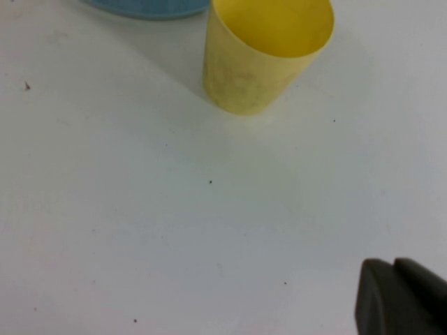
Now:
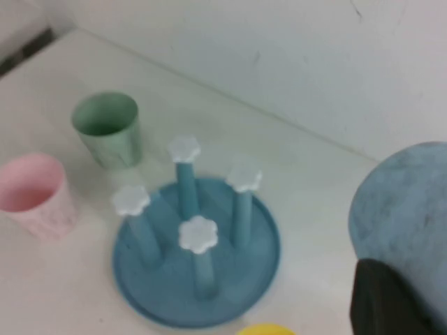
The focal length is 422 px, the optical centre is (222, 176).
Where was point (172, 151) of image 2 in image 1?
out of view
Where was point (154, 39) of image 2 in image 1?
out of view
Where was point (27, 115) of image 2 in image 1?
out of view
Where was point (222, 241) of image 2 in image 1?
out of view
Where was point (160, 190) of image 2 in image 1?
out of view
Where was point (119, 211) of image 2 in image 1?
out of view
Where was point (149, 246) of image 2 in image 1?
out of view
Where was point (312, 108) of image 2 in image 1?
out of view
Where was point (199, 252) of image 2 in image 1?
out of view
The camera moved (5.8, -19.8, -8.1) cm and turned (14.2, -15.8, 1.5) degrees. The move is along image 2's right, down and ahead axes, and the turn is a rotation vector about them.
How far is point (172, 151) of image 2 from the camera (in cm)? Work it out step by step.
Match in image 1: out of view, so can't triangulate
Estimated depth ≈ 40.0 cm
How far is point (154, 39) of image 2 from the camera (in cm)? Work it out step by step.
Match in image 1: out of view, so can't triangulate
Estimated depth ≈ 64.8 cm
